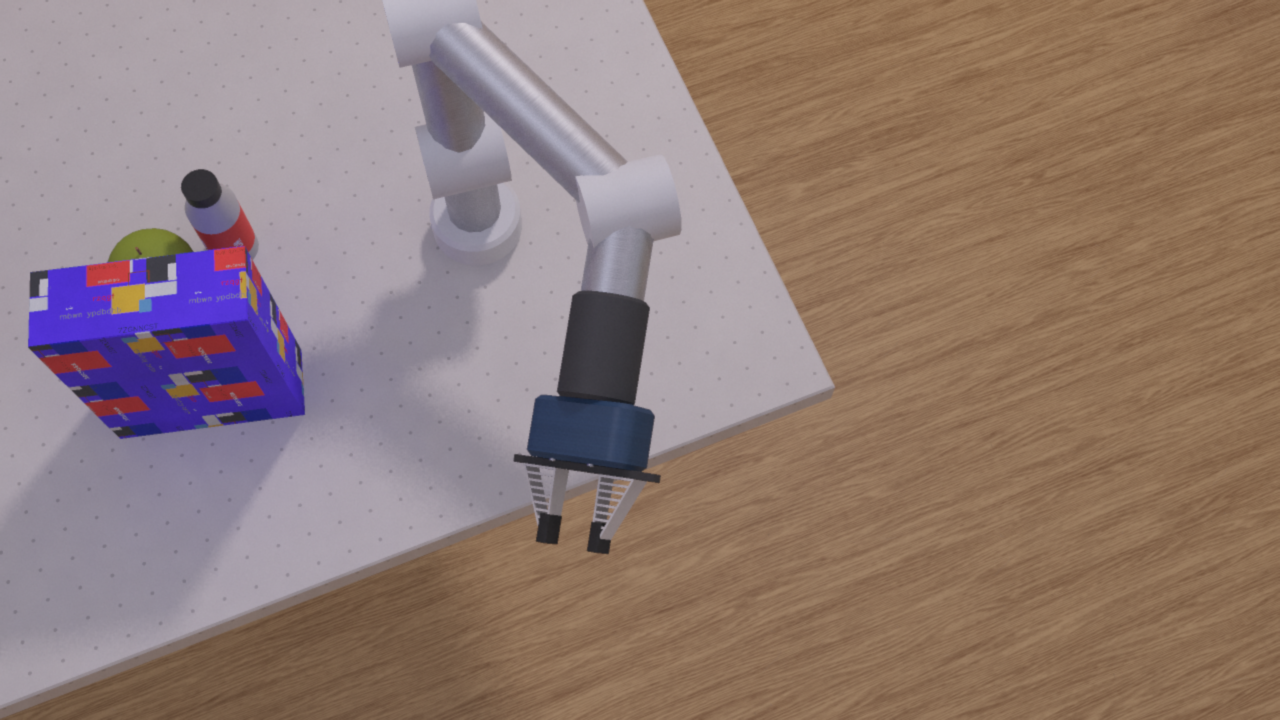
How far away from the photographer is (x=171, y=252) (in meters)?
1.156

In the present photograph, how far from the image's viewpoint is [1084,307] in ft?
7.446

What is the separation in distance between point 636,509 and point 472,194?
106.1 cm

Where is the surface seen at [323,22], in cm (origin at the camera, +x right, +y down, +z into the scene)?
(-30.5, -32.6, 132.4)

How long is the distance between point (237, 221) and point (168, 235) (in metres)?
0.060

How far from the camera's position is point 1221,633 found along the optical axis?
2064 millimetres

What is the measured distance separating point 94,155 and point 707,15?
56.59 inches

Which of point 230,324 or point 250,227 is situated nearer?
point 230,324

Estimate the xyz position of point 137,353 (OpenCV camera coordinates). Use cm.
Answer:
(-37.0, -0.5, 101.1)

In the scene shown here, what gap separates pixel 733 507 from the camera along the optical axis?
212.9 centimetres

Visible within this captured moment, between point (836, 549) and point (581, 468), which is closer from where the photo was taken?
point (581, 468)

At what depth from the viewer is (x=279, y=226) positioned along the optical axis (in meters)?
1.238

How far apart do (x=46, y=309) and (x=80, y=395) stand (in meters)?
0.100

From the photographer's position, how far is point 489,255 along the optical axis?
3.966 ft

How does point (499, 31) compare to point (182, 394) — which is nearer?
point (182, 394)

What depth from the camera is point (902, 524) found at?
2.122 meters

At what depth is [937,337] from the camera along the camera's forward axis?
2.245m
